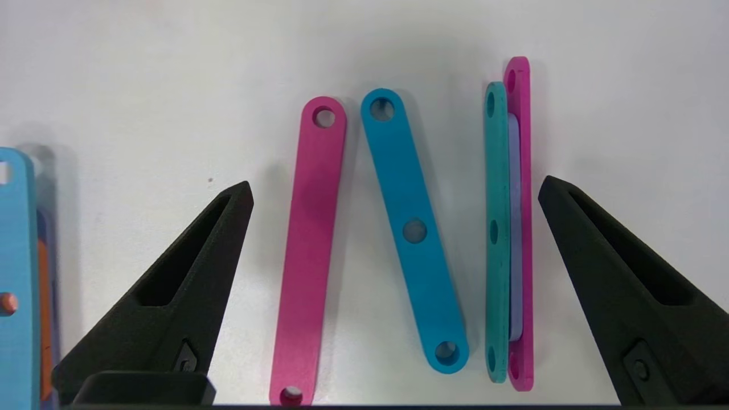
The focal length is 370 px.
### How much further from the lens than the point at column 76, row 391 is the point at column 1, row 185?
7.7 cm

### What's the distance to the point at column 39, row 173 from the camera position?
15.2 cm

### How much distance separates the camera from the point at column 711, row 286?
15.6 cm

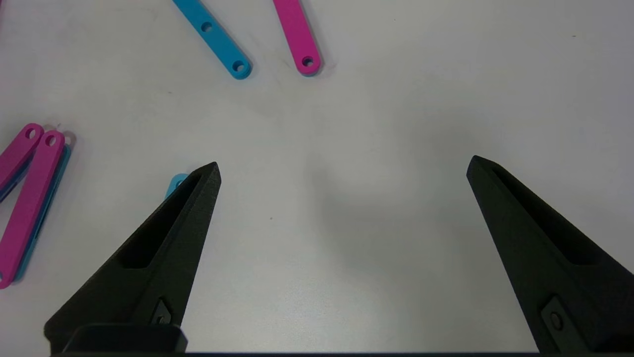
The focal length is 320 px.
### What's the distance to the point at column 232, row 175 from the camera position?
25.1 cm

### How much distance separates the camera from the point at column 16, row 165?
26.4 cm

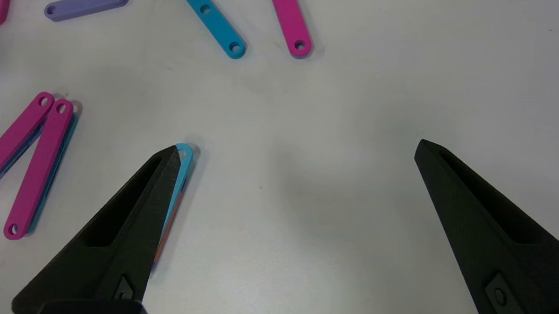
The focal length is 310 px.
### What's the distance to the point at column 258, row 252 from the camera position?
23.9 cm

### How much distance separates the camera from the point at column 182, row 60?
28.5 cm

